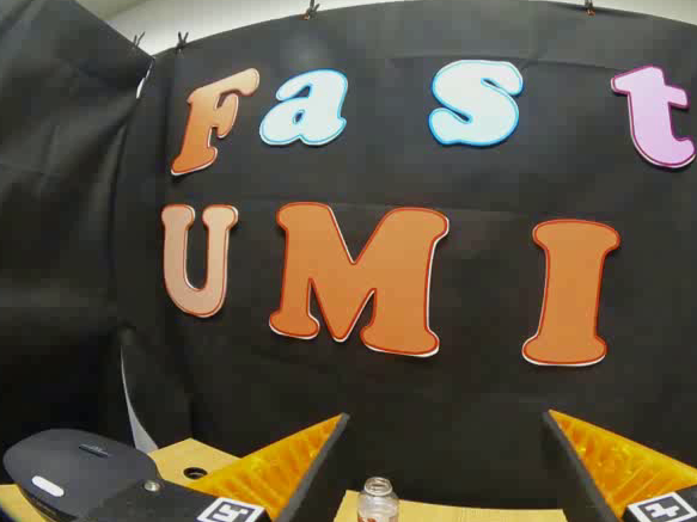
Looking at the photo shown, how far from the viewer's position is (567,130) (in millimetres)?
601

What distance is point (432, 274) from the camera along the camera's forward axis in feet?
2.236

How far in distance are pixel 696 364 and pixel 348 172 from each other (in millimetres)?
821

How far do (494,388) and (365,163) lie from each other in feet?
1.815

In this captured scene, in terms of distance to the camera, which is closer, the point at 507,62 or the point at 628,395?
the point at 628,395

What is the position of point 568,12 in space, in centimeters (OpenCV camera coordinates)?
(46.7, -67.3, 60.6)

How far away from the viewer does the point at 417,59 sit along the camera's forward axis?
28.58 inches

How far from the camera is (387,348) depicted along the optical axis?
2.316ft

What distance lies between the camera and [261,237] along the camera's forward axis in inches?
32.78

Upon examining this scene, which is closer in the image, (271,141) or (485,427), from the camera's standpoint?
(485,427)

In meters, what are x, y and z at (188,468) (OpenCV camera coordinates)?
(-0.404, 0.525, 0.701)

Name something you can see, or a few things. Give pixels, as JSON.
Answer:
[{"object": "small glass jar", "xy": [378, 516]}, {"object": "rice cooker", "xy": [78, 467]}]

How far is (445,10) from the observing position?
71.5 cm

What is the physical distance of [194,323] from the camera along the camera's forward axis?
0.912m

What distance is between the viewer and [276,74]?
86.5 centimetres

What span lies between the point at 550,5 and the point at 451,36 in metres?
0.276

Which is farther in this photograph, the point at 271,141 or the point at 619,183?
the point at 271,141

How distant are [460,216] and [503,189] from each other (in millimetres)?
99
